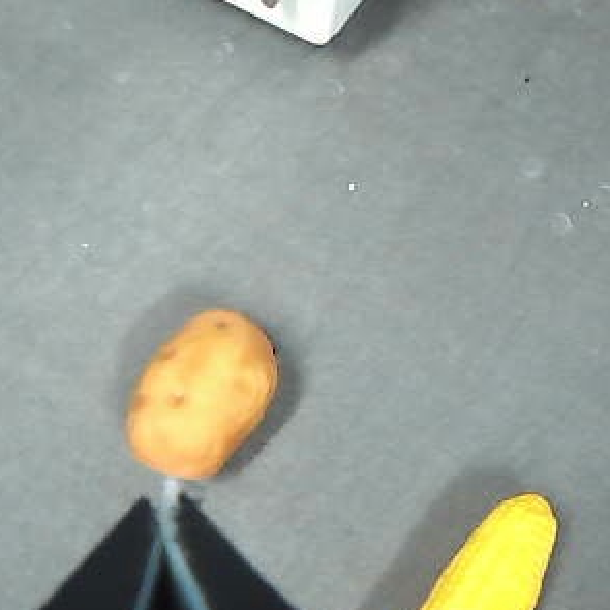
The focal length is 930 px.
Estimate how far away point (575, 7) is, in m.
0.59
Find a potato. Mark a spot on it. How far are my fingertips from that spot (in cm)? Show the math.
Where the fingertips would meet: pixel (166, 520), depth ≈ 13.4 cm
Potato: pixel (203, 393), depth ≈ 44.2 cm
Forward = object depth - fingertip depth = 44.2 - 13.4 = 30.8 cm
Right of the fingertips ≈ 1.7 cm
Down from the fingertips ≈ 0.0 cm
Total distance = √(forward² + right² + down²) = √(30.8² + 1.7² + 0.0²) = 30.8 cm
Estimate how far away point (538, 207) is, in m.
0.54
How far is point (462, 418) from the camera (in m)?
0.49
